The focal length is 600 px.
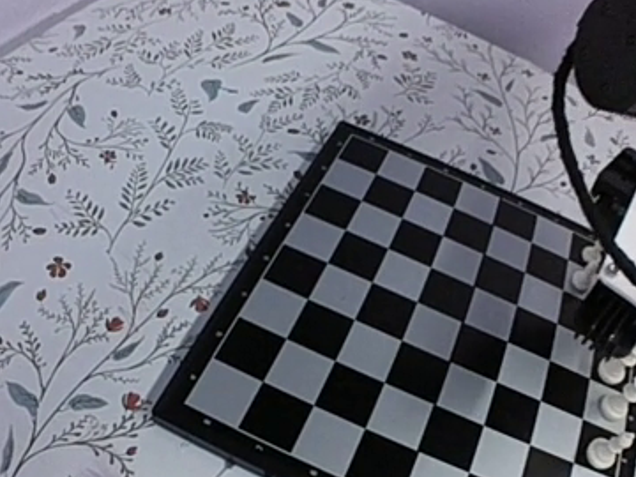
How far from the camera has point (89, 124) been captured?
18.23 inches

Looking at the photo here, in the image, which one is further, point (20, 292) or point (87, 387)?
point (20, 292)

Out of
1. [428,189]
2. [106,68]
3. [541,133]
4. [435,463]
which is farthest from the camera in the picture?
[541,133]

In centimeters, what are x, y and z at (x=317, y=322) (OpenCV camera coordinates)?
(-0.1, 5.0, 36.0)

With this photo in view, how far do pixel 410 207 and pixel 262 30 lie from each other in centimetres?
26.8

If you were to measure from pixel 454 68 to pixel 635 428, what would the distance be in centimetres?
39.4

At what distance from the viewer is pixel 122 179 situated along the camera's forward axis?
1.413 feet

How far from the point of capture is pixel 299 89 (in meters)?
0.53

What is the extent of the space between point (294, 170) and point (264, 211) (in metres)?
0.05

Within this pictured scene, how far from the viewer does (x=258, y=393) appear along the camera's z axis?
32.6 cm

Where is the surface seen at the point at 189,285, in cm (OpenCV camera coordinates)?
(-8.3, 3.0, 38.3)

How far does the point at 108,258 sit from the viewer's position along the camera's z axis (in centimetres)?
38.6

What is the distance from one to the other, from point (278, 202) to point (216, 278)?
8.1 centimetres

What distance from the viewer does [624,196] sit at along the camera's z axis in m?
0.31

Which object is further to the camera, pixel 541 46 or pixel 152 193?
pixel 541 46

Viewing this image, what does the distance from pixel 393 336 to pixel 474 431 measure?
76 millimetres

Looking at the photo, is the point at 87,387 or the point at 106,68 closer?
the point at 87,387

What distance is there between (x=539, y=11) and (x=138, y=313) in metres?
0.55

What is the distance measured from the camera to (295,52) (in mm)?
564

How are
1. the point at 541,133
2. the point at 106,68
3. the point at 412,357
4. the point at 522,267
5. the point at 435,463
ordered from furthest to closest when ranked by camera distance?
the point at 541,133 → the point at 106,68 → the point at 522,267 → the point at 412,357 → the point at 435,463

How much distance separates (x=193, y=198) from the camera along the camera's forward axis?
1.405 feet

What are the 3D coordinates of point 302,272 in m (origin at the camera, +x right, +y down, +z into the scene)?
(-0.010, 0.022, 0.381)

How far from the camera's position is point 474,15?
67.9 cm
